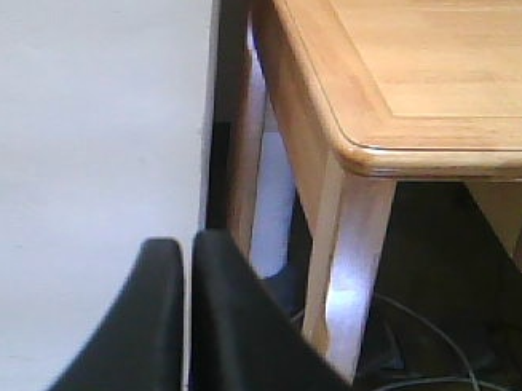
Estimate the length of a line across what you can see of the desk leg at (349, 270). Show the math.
Real size ≈ 5.1 cm
Edges: (309, 262), (374, 275)
Apparent size = √((374 - 309)² + (275 - 262)²) = 66 px
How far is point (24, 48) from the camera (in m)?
0.770
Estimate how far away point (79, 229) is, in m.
0.882
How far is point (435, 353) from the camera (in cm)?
131.3
